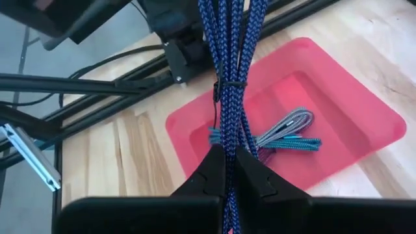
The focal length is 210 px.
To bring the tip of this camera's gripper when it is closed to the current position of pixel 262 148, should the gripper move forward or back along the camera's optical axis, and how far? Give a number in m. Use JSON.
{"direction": "forward", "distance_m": 0.202}

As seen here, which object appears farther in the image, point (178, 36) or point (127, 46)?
point (127, 46)

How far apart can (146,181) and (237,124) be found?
31.6cm

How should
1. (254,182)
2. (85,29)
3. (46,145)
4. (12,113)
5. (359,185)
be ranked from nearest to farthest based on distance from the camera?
(254,182) → (359,185) → (12,113) → (46,145) → (85,29)

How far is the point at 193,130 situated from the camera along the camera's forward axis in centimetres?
37.7

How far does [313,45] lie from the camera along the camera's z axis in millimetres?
301

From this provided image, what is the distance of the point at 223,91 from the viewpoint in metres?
0.10

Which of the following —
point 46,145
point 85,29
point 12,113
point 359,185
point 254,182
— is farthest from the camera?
point 85,29

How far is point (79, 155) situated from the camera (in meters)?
0.44

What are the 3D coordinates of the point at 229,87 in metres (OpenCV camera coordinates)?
(0.010, -0.014, 0.098)

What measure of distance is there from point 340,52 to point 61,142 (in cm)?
58.9

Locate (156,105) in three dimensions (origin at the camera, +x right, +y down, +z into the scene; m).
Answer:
(-0.104, -0.025, 0.432)

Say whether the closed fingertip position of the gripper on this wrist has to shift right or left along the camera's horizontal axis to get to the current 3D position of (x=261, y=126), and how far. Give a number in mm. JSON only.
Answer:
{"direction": "right", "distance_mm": 78}

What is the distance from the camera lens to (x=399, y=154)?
274 millimetres

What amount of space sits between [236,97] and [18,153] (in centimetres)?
60.7

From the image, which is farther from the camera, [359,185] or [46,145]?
[46,145]

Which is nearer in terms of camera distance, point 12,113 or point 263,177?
point 263,177

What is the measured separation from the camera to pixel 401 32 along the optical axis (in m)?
0.34

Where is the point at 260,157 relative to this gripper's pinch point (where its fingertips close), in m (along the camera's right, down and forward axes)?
(0.066, 0.040, 0.204)

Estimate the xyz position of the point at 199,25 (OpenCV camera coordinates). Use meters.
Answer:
(-0.014, -0.151, 0.346)

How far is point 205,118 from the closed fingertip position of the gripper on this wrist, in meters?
0.26

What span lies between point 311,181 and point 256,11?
27.0cm

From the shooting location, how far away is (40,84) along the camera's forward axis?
0.35 metres

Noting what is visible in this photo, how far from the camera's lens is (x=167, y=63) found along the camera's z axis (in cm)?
45.4

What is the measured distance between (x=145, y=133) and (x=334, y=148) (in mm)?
325

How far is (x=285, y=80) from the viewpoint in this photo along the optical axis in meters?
0.36

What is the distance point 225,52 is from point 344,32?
378 mm
